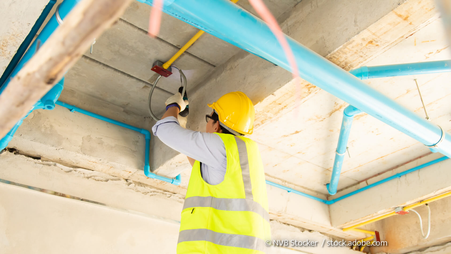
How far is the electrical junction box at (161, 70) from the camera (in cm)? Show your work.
Endpoints: (152, 63), (172, 74)
Physical span ≈ 16.0 cm
Span in pixels = √((172 − 152)² + (74 − 63)²) = 23 px
Focal length ≈ 320 px
Distance = focal length × physical span / span in pixels = 320 × 16.0 / 23 = 222.6 cm
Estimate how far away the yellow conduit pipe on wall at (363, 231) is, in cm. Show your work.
Endpoints: (352, 229), (374, 232)
Physical span ≈ 28.8 cm
Span in pixels = √((374 − 352)² + (232 − 229)²) = 22 px
Distance = focal length × physical span / span in pixels = 320 × 28.8 / 22 = 418.9 cm
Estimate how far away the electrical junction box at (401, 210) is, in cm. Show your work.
Endpoints: (394, 210), (409, 212)
Physical span ≈ 14.4 cm
Span in pixels = √((409 − 394)² + (212 − 210)²) = 15 px
Distance = focal length × physical span / span in pixels = 320 × 14.4 / 15 = 307.2 cm
